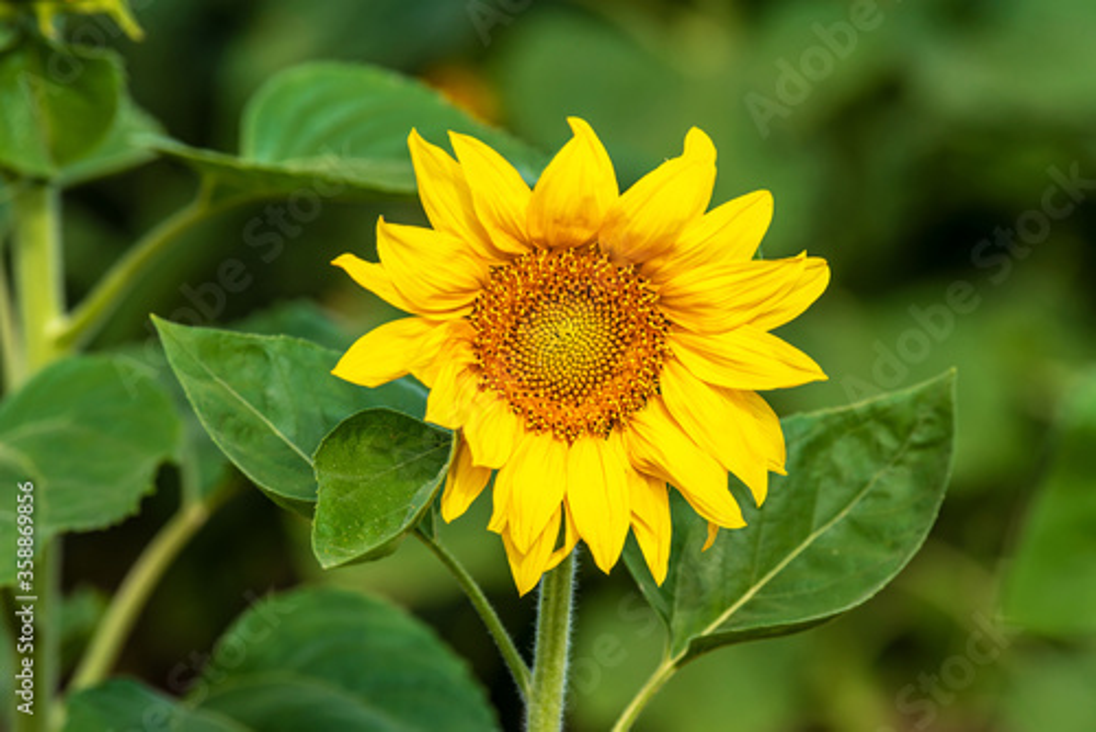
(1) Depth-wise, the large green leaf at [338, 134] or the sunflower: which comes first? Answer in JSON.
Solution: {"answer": "sunflower"}
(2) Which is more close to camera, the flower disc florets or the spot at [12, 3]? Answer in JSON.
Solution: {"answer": "flower disc florets"}
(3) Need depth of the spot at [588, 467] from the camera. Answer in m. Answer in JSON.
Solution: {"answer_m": 0.604}
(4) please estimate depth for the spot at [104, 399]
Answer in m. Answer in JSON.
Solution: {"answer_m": 0.774}
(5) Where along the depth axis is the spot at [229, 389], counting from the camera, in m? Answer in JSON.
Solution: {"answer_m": 0.623}
